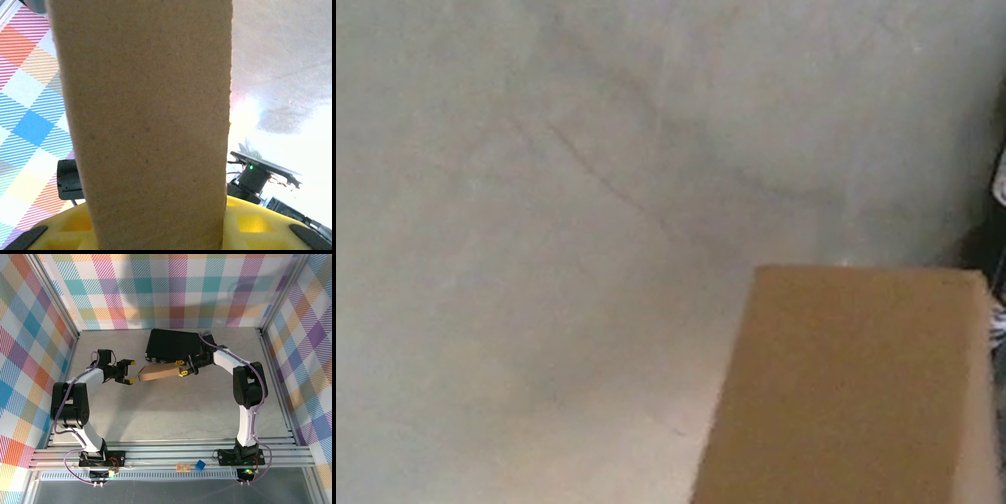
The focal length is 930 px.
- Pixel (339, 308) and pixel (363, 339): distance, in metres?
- 0.009 m
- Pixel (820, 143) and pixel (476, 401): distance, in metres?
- 0.082 m
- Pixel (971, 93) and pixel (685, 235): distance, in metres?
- 0.078 m
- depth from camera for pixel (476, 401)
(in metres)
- 0.177 m
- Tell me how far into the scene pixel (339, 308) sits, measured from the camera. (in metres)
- 0.140 m
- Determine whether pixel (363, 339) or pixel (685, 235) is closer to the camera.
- Pixel (363, 339)
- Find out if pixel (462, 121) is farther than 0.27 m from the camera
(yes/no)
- No
